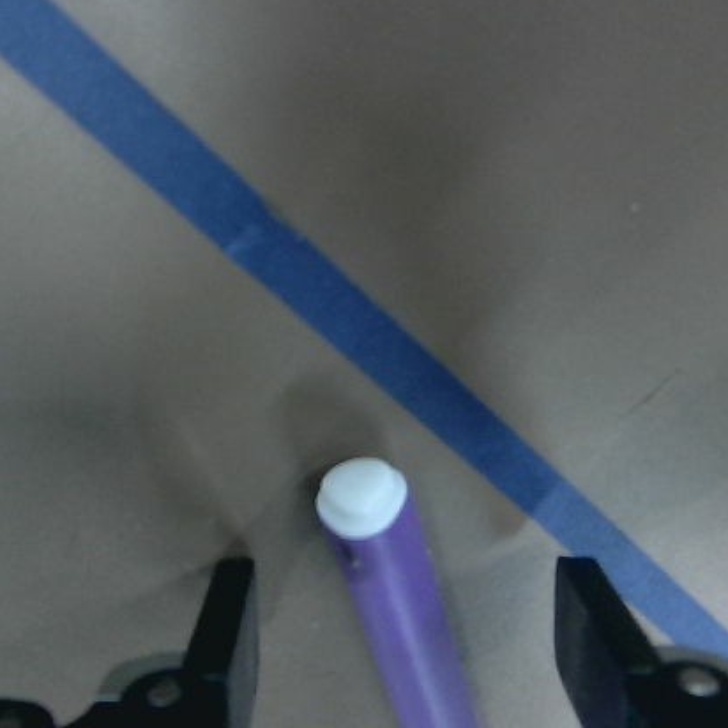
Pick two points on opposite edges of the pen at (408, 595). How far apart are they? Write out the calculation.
Physical span ≈ 1.4 cm
Edge pixels: (359, 614), (437, 584)
Apparent span = √((437 − 359)² + (614 − 584)²) = 84 px
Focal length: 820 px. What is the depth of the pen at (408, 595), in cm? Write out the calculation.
Depth = focal length × physical span ÷ apparent span = 820 × 1.4 ÷ 84 = 13.7 cm
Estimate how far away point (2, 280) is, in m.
0.118
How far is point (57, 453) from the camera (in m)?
0.133
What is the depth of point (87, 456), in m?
0.134
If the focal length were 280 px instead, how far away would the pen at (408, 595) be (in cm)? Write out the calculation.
Depth = focal length × physical span ÷ apparent span = 280 × 1.4 ÷ 84 = 4.7 cm
